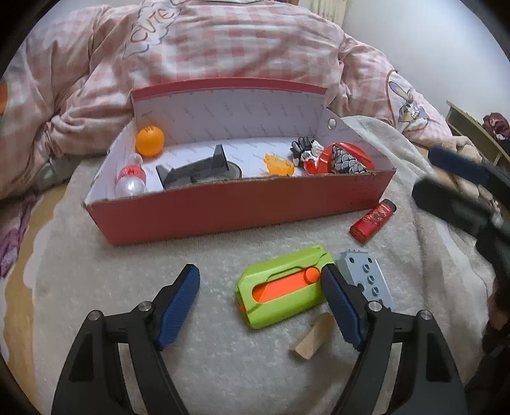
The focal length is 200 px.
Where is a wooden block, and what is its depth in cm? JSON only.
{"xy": [305, 346], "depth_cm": 9.0}
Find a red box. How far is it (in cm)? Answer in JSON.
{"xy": [229, 111], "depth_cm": 23.5}
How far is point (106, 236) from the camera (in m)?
0.12
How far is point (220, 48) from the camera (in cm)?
18.7
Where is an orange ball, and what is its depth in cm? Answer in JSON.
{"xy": [149, 137], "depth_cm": 19.9}
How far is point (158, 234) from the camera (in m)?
0.14
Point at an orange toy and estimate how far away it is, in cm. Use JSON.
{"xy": [279, 166], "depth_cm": 19.3}
